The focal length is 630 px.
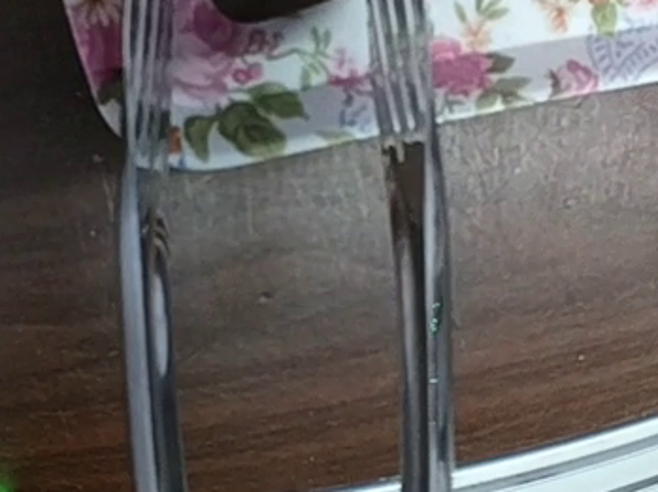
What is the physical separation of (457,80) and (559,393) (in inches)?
4.89

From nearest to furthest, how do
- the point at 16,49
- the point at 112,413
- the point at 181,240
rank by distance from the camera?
the point at 16,49, the point at 181,240, the point at 112,413

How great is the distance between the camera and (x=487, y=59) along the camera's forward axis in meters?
0.144

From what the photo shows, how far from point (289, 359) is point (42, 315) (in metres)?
0.072

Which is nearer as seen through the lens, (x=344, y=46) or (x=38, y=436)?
(x=344, y=46)

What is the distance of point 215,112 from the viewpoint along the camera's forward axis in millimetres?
141

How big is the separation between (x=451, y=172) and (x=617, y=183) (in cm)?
5.3

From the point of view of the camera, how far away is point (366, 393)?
0.195 metres

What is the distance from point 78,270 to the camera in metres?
0.160

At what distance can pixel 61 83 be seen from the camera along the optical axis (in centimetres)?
13.6

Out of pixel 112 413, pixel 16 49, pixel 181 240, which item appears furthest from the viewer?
pixel 112 413

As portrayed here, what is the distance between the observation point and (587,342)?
7.88 inches

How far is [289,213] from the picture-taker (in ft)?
0.530

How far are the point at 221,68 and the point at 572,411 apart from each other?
0.170 m

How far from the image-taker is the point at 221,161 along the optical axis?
134 millimetres

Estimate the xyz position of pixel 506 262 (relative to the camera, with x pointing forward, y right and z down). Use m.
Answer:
(0.179, 0.051, 0.005)

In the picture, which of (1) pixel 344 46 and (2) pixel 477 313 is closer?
(1) pixel 344 46

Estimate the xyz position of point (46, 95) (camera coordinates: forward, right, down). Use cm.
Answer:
(13.7, -6.7, -3.5)

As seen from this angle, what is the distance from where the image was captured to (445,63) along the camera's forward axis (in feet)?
0.472

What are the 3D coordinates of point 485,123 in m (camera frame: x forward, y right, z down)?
(0.158, 0.040, -0.031)

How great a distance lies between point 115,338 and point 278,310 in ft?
0.154

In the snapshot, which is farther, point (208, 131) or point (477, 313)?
point (477, 313)

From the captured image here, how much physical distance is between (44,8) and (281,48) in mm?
56
